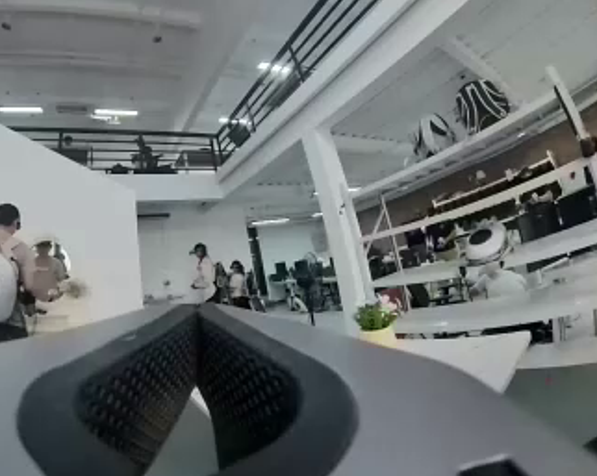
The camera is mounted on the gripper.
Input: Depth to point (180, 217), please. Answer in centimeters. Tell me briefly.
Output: The camera sees point (180, 217) at a depth of 529 cm.
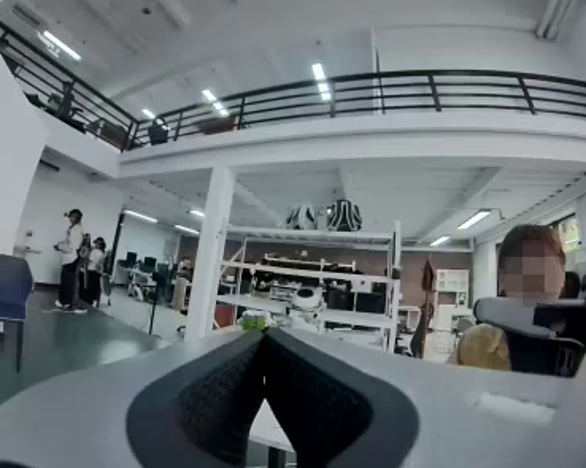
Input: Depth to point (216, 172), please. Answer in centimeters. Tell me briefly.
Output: The camera sees point (216, 172) at a depth of 290 cm.
